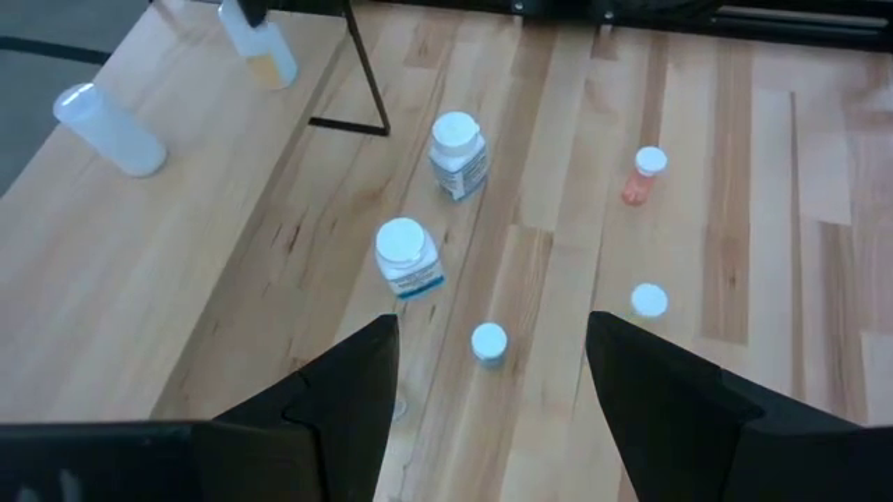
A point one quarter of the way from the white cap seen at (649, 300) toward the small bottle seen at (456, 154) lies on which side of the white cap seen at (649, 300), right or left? left
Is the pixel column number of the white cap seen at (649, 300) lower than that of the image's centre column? no
